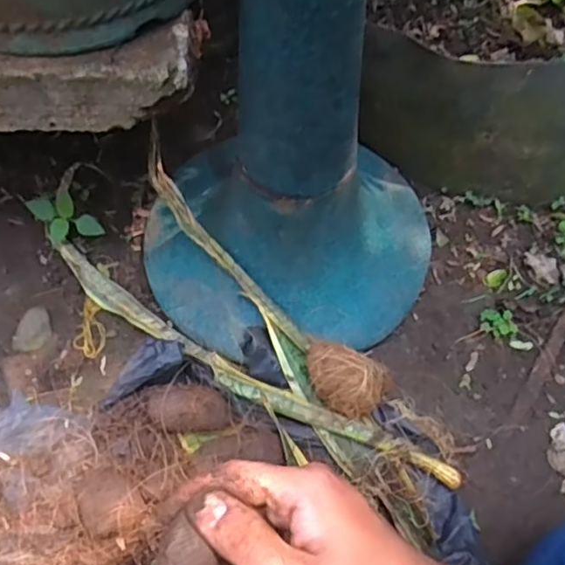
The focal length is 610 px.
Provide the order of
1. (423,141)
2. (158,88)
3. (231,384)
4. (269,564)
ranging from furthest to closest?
(423,141)
(231,384)
(158,88)
(269,564)

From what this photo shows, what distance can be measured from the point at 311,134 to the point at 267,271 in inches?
6.61

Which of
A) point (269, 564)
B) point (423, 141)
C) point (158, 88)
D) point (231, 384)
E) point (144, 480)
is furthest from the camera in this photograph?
point (423, 141)

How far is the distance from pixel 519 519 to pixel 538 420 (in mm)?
89

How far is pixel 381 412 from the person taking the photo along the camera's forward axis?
554 millimetres

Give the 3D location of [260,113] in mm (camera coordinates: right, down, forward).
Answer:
(-14, -112, 406)

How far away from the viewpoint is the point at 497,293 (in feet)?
2.015

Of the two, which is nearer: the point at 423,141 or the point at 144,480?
the point at 144,480

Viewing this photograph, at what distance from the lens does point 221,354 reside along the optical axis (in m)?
0.570

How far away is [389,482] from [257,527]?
0.270 m

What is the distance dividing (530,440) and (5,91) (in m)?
0.506

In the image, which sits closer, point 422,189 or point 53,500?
point 53,500

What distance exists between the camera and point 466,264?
0.629 meters

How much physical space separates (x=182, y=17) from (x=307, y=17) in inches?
3.98

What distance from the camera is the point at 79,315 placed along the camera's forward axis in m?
0.606

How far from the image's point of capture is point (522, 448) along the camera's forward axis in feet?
1.809

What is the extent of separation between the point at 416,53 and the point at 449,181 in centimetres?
15.9

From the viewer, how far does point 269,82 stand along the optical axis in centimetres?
38.3

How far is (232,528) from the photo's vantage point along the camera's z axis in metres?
0.282

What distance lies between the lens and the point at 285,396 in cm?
54.9

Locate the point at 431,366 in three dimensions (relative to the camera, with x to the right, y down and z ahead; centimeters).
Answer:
(14.2, 8.0, 58.4)

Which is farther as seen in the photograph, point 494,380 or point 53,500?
point 494,380

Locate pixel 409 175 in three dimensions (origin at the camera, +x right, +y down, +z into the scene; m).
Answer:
(0.138, -0.116, 0.668)
